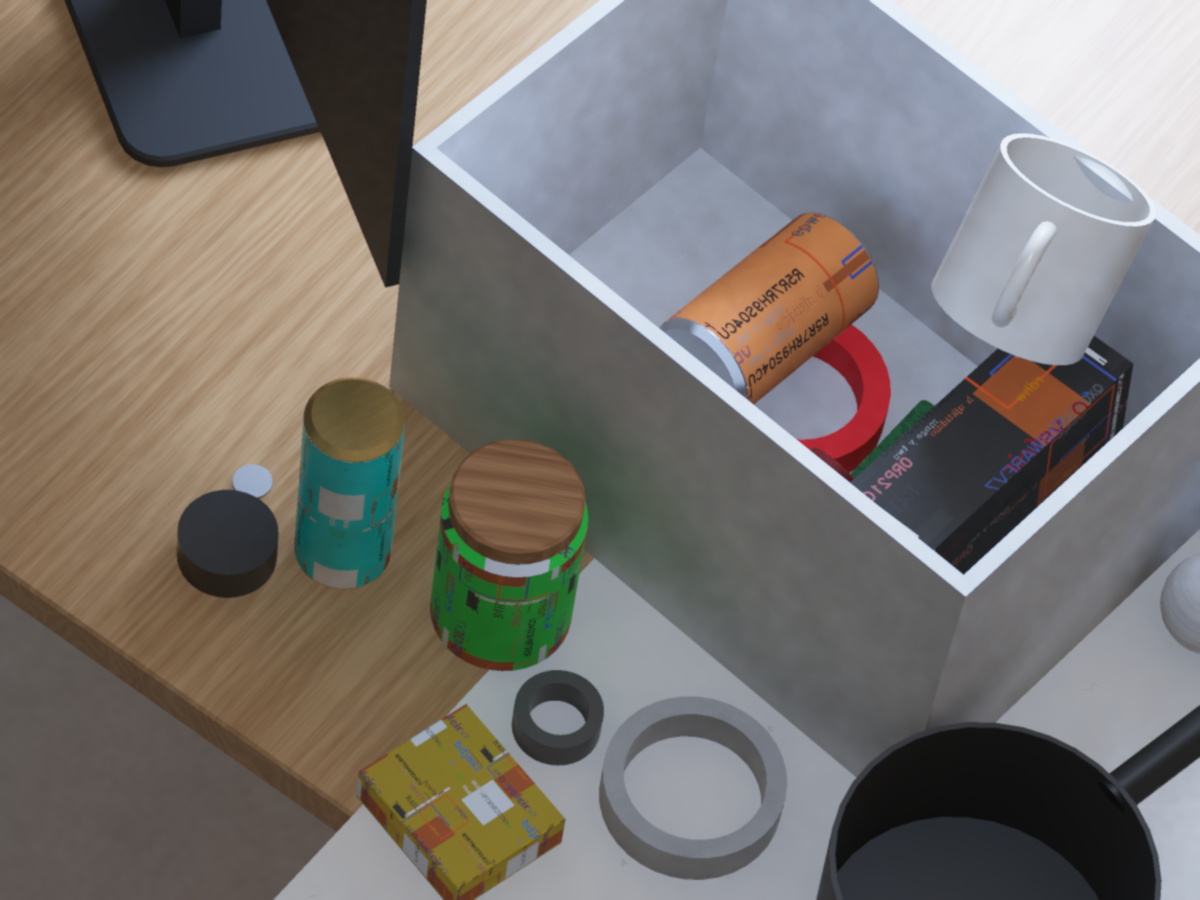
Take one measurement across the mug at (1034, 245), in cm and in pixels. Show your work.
True size ~ 8.8 cm
Opposite edges: (967, 212), (1118, 287)
Size in pixels = sqrt((1118 - 967)**2 + (287 - 212)**2) = 169 px
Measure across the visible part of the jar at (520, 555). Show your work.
True size ~ 7.5 cm
Opposite edges: (437, 546), (580, 563)
Size in pixels = sqrt((580 - 437)**2 + (563 - 546)**2) = 144 px
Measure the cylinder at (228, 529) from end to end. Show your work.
True size ~ 5.9 cm
Opposite edges: (228, 490), (228, 597)
Size in pixels = 597 - 490 = 107 px
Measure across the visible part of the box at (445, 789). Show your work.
True size ~ 9.0 cm
Opposite edges: (406, 742), (515, 872)
Size in pixels = sqrt((515 - 406)**2 + (872 - 742)**2) = 170 px
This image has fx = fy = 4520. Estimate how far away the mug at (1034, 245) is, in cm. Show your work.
Distance = focal length * true size / size in pixels = 4520 * 8.8 / 169 = 235.4 cm
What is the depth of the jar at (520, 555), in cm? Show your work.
Distance = focal length * true size / size in pixels = 4520 * 7.5 / 144 = 235.4 cm
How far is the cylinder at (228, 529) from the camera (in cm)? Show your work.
Distance = focal length * true size / size in pixels = 4520 * 5.9 / 107 = 249.2 cm
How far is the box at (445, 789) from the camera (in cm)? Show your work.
Distance = focal length * true size / size in pixels = 4520 * 9.0 / 170 = 239.3 cm
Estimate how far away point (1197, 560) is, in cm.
245.6
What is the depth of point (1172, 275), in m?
2.39
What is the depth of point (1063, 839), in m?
2.39
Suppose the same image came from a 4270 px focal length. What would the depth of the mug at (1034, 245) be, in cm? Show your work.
Distance = focal length * true size / size in pixels = 4270 * 8.8 / 169 = 222.3 cm
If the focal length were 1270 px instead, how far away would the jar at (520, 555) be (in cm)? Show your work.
Distance = focal length * true size / size in pixels = 1270 * 7.5 / 144 = 66.1 cm
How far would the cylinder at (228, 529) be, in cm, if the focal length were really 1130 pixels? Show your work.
Distance = focal length * true size / size in pixels = 1130 * 5.9 / 107 = 62.3 cm
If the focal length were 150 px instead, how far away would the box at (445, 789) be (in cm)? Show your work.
Distance = focal length * true size / size in pixels = 150 * 9.0 / 170 = 7.9 cm
